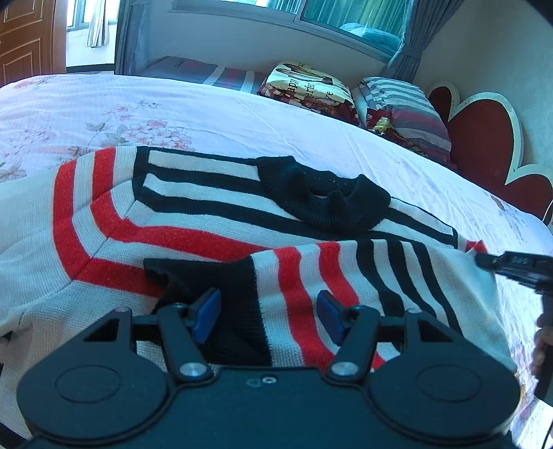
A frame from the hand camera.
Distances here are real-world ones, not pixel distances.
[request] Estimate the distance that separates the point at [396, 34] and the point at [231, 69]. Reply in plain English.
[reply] Just about 5.5 feet.
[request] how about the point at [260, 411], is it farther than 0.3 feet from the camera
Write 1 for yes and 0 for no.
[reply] 0
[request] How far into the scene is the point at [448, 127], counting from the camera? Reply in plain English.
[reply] The point at [448, 127] sits about 4.4 feet away.
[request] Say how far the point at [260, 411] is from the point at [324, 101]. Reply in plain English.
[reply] 4.2 feet or so.
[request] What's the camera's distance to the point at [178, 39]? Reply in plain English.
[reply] The depth is 4.3 feet.
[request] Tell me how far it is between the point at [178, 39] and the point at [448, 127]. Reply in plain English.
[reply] Somewhere around 6.5 feet.
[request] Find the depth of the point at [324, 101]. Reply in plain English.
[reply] It's 3.6 feet away.
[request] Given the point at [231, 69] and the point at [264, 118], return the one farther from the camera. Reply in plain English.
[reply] That's the point at [231, 69].
